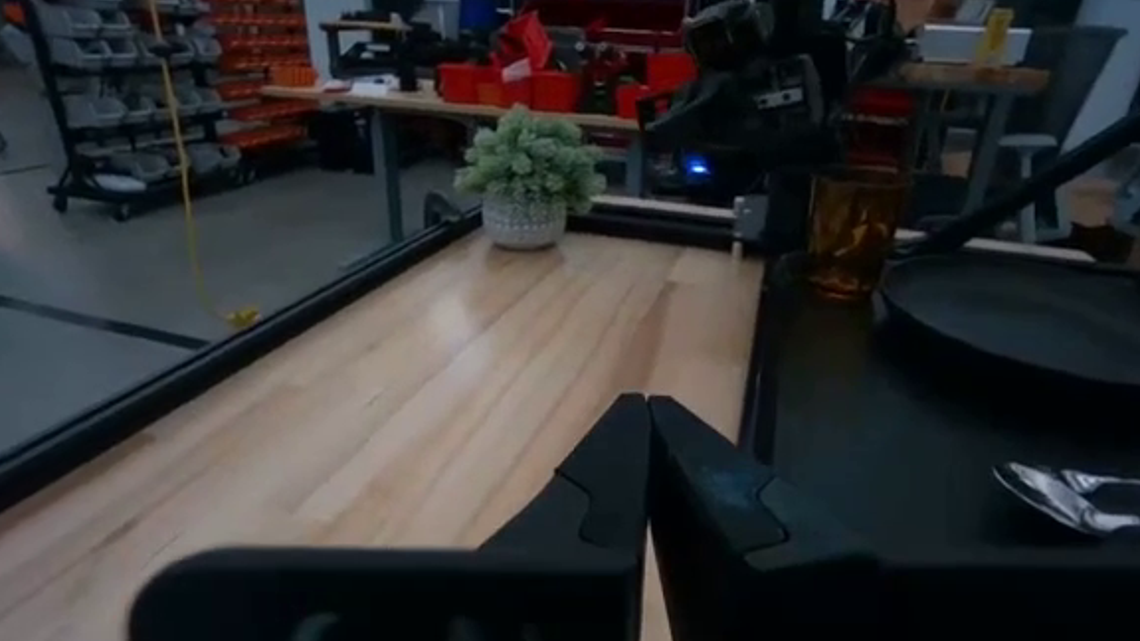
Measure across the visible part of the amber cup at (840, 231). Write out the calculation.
Real span: about 7.5 cm
Edge pixels: (810, 228), (892, 238)
Span in the image = sqrt((892 - 810)^2 + (238 - 228)^2) = 83 px
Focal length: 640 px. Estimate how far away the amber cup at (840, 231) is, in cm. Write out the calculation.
Distance = focal length * real span / span in the image = 640 * 7.5 / 83 = 57.8 cm
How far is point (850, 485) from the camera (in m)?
0.355
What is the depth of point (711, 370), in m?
0.474
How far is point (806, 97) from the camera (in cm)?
50.4
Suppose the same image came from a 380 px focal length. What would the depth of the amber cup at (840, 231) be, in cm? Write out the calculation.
Distance = focal length * real span / span in the image = 380 * 7.5 / 83 = 34.3 cm
